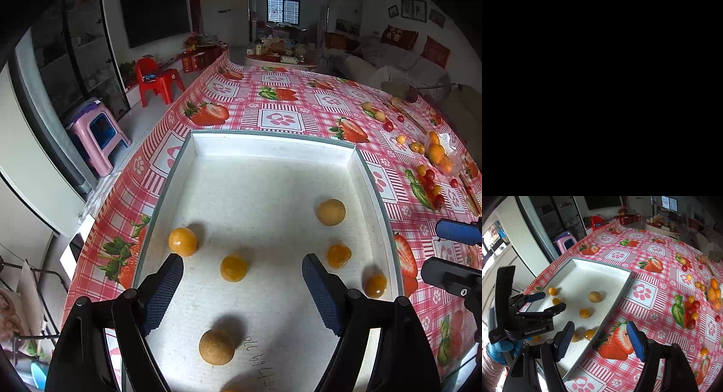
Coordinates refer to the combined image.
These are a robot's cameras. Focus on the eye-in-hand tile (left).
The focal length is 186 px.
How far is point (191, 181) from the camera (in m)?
0.20
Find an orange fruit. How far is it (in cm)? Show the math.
Position in the image: (233, 267)
Edge pixels: (220, 263), (247, 273)
Size in the image = √((247 - 220)² + (273 - 263)²) = 29 px
Physical size ≈ 2.1 cm
Depth = focal length · physical size / size in the image = 186 · 2.1 / 29 = 13.5 cm
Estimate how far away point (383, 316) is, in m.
0.05
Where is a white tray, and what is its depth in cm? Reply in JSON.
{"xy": [374, 194], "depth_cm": 15.5}
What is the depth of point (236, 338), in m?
0.12
